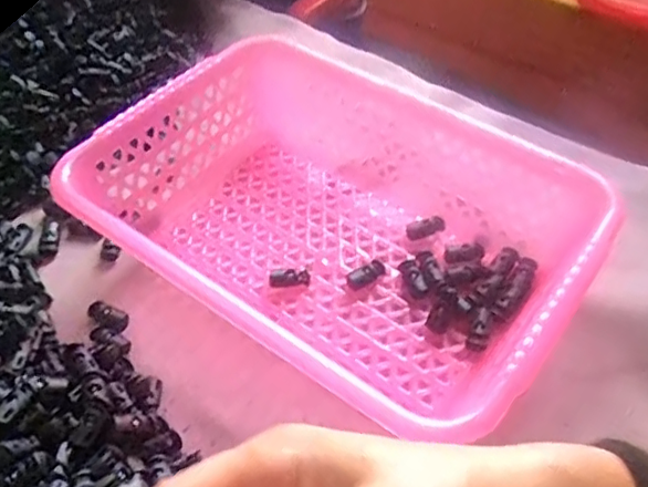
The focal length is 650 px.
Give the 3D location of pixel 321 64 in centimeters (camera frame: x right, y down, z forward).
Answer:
(-0.2, -13.3, 48.3)

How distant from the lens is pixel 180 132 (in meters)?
0.479

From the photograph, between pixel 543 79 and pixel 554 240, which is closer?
pixel 554 240

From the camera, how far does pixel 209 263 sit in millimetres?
455

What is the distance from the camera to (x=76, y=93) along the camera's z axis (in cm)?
55.6

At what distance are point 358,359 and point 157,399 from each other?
0.407ft

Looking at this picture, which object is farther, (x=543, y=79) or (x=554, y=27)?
(x=543, y=79)

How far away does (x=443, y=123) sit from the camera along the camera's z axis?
446 millimetres

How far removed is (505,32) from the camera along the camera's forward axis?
1.284 metres

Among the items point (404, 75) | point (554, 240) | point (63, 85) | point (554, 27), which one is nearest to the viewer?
point (554, 240)

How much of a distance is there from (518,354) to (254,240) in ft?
0.722

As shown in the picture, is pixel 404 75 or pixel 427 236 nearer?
pixel 427 236

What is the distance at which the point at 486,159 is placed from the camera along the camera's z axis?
440mm

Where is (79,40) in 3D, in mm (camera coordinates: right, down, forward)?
(-225, -186, 593)

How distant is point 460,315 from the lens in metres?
0.414

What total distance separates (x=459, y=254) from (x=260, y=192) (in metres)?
0.161

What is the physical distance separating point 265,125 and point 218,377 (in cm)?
22.3

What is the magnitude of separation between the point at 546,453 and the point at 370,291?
20.9 centimetres

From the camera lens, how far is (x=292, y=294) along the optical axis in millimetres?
435

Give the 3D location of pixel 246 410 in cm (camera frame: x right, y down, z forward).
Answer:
(-4.6, 9.9, 38.4)

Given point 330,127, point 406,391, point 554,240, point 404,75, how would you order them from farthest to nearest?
1. point 404,75
2. point 330,127
3. point 554,240
4. point 406,391

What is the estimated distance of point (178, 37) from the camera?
2.187 feet

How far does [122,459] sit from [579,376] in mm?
267
